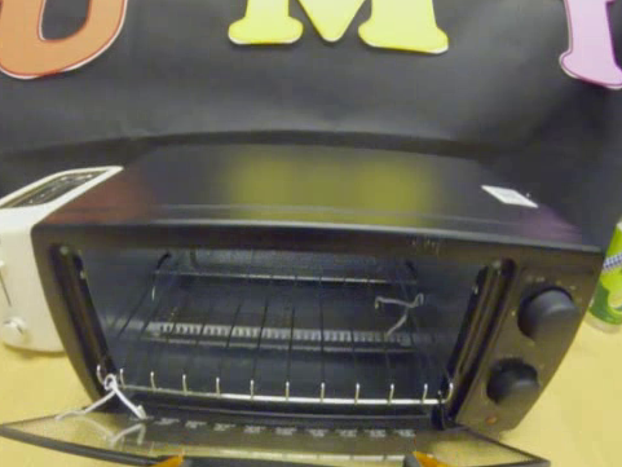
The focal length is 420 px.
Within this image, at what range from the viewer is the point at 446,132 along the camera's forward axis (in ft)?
2.12

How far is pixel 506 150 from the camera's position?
2.161 feet

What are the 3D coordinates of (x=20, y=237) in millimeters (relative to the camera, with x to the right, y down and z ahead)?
(-243, -8, 289)

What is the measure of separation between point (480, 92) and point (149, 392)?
0.68m

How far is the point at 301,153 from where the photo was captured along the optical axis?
14.64 inches

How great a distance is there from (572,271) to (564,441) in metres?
0.18

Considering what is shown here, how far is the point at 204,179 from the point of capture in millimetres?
273

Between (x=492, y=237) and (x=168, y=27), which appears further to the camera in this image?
(x=168, y=27)

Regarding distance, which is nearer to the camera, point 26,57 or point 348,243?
point 348,243

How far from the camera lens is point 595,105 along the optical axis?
63.2 cm

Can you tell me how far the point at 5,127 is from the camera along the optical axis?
22.76 inches

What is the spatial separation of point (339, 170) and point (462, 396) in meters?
0.20

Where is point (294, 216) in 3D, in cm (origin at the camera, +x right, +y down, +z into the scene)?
(-0.8, -0.9, 20.1)

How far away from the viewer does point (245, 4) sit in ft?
1.88

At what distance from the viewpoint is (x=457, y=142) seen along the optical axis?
651 millimetres

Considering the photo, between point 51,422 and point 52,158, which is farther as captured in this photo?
point 52,158

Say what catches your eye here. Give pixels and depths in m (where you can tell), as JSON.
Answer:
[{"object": "black toaster oven", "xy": [312, 283]}, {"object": "white pop-up toaster", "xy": [14, 264], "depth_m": 0.296}, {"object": "wire rack", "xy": [279, 342]}, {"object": "white cord", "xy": [114, 390]}]

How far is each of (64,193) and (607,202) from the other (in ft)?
2.98
